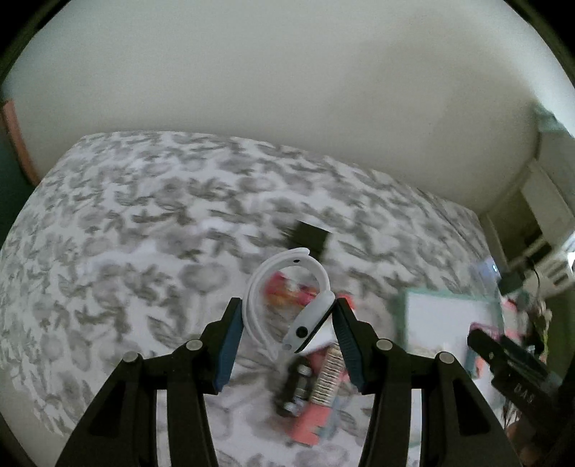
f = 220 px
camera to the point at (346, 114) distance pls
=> around 15.9 inches
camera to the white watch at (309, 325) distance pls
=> around 4.1 inches
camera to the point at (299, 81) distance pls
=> around 14.2 inches
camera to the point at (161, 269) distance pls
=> around 10.7 inches
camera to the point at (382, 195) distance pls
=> around 16.6 inches
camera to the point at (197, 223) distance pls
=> around 12.3 inches
